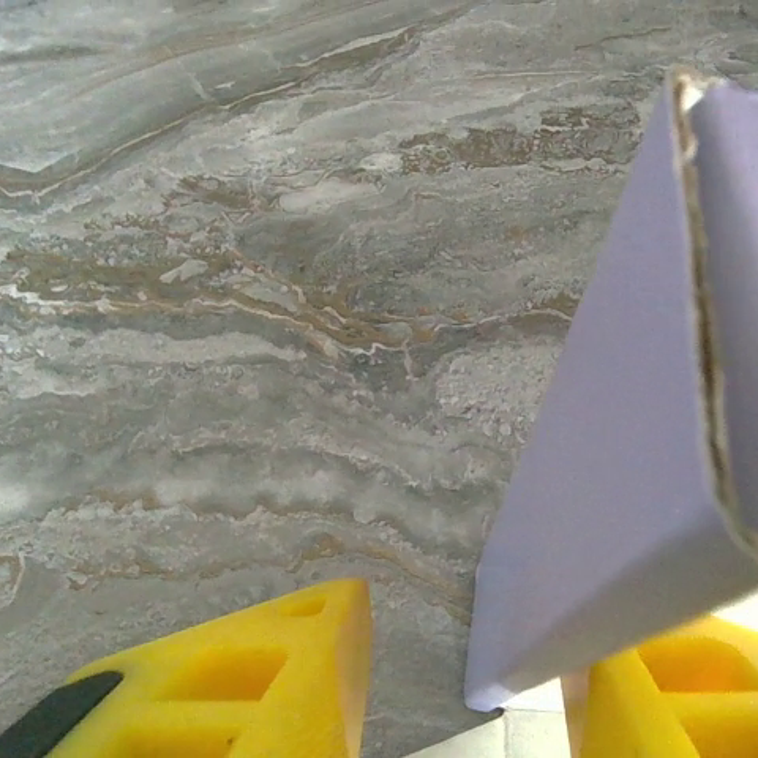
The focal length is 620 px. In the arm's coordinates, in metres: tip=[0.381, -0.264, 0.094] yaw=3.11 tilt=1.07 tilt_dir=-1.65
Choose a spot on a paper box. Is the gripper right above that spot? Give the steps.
Paper box: pixel (749, 390)
Going straight down, the gripper lands at: (436, 696)
Offset right in the picture: about 0.011 m
Offset up in the picture: about -0.006 m (measured parallel to the ground, though from here the point appears above the landing spot)
Picture right, in the arm's axes = (cos(yaw), sin(yaw)) = (cos(3.11), sin(3.11)) = (-1.000, 0.032)
Picture up, in the arm's axes = (-sin(yaw), cos(yaw)) = (-0.032, -1.000)
Move = offset right * picture right + offset up * picture up = 0.011 * (-1.000, 0.032) + (-0.006) * (-0.032, -1.000) = (-0.011, 0.006) m
Target = tip + move = (0.381, -0.264) + (-0.011, 0.006) = (0.370, -0.258) m
Length of the move = sqrt((-0.011)^2 + 0.006^2) = 0.013 m
Lined up (within 0.02 m)? 0.013 < 0.02, so yes
